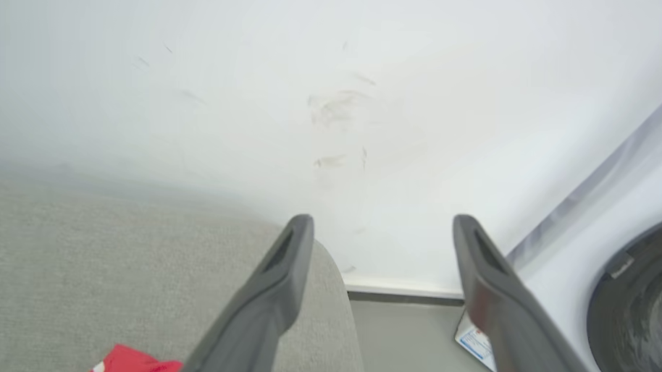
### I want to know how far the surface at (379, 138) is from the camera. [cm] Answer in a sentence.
It's roughly 52.7 cm from the lens.

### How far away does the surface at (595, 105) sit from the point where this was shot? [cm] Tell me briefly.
Maybe 51.0 cm.

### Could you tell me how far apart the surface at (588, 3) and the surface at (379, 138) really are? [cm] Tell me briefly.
Around 32.7 cm, point to point.

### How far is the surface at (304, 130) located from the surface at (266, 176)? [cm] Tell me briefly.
Roughly 9.6 cm in a straight line.

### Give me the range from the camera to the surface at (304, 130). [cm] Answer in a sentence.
The surface at (304, 130) sits about 50.7 cm away.

